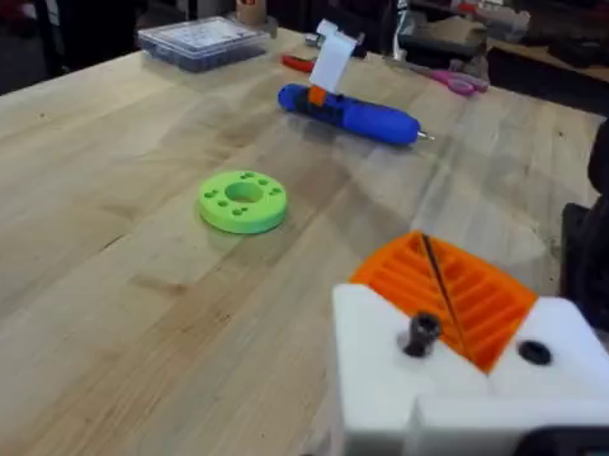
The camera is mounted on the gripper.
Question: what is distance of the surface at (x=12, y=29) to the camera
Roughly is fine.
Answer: Approx. 313 cm.

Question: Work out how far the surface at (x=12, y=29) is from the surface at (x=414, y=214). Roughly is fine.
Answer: Approx. 359 cm.

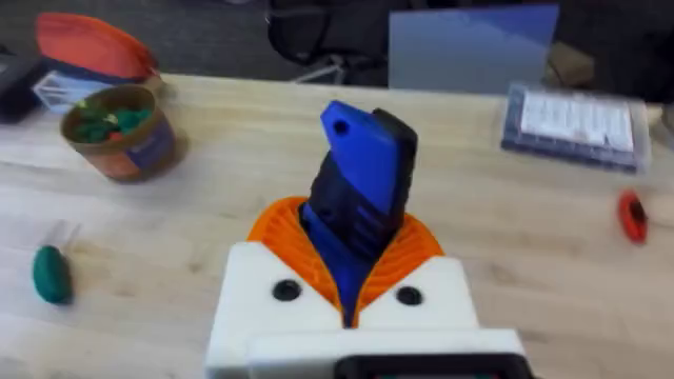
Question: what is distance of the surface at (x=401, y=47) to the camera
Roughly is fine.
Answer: Approx. 154 cm.

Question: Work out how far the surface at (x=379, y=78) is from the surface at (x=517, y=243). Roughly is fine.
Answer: Approx. 162 cm.

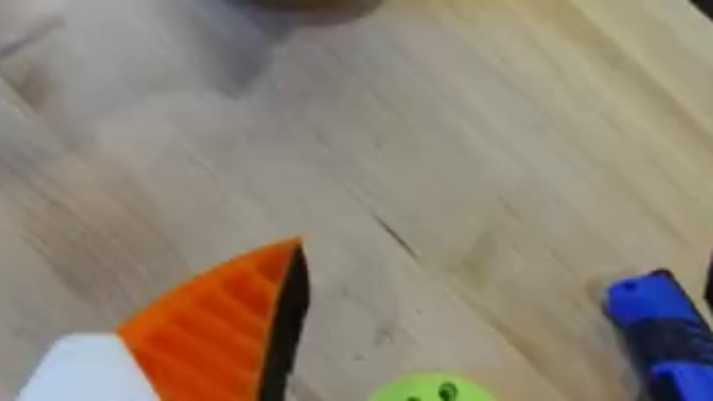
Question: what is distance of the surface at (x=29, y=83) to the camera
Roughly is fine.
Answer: Approx. 46 cm.

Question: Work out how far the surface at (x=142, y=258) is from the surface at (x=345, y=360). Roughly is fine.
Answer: Approx. 11 cm.

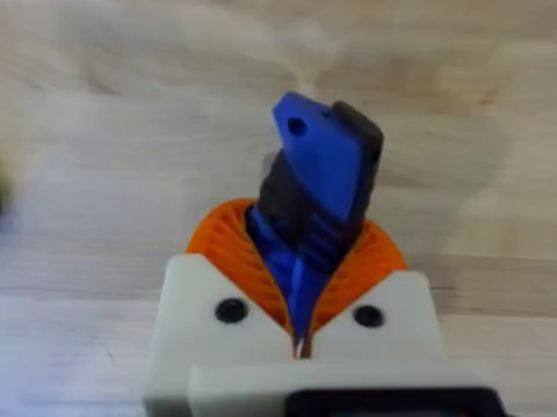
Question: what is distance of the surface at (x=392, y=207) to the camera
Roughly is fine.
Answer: Approx. 29 cm.

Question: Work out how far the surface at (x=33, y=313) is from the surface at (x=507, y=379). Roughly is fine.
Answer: Approx. 35 cm.

